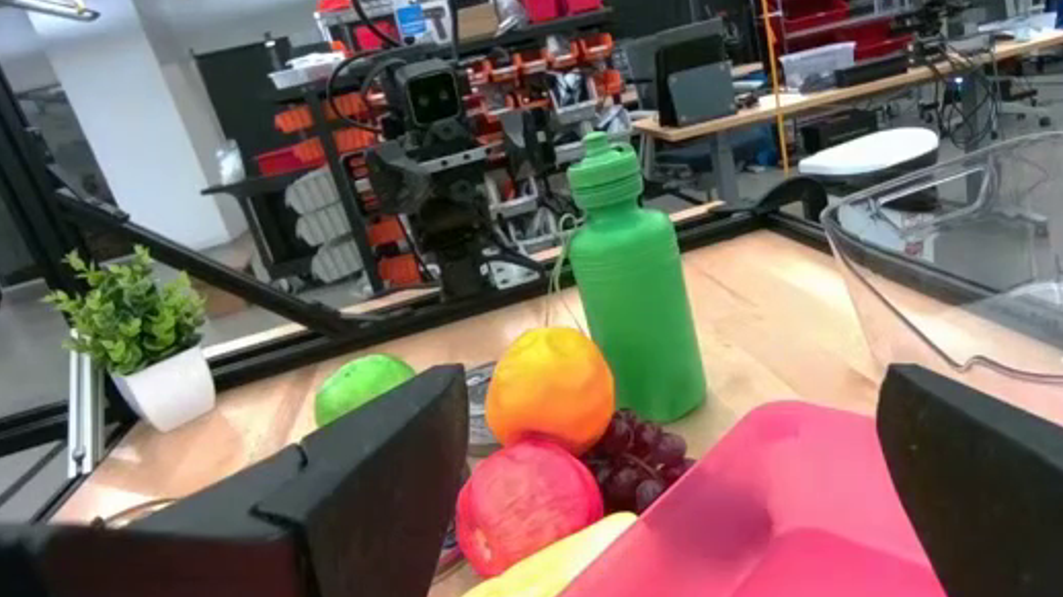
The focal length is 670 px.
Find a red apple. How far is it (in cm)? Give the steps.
Location: (528, 497)
Opposite edges: (458, 534), (584, 465)
Size in pixels = sqrt((584 - 458)**2 + (534 - 465)**2) = 144 px
Actual size ~ 7.1 cm
Depth = focal length * actual size / size in pixels = 670 * 7.1 / 144 = 33.0 cm
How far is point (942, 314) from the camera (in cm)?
48.5
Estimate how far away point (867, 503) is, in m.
0.282
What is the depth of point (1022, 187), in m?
0.447
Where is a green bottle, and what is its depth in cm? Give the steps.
Location: (624, 253)
Opposite edges: (579, 290), (680, 265)
Size in pixels = sqrt((680 - 579)**2 + (290 - 265)**2) = 104 px
Actual size ~ 6.7 cm
Depth = focal length * actual size / size in pixels = 670 * 6.7 / 104 = 43.2 cm
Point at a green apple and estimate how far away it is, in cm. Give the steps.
Location: (378, 372)
Opposite edges: (314, 405), (399, 360)
Size in pixels = sqrt((399 - 314)**2 + (405 - 360)**2) = 96 px
Actual size ~ 6.5 cm
Depth = focal length * actual size / size in pixels = 670 * 6.5 / 96 = 45.4 cm
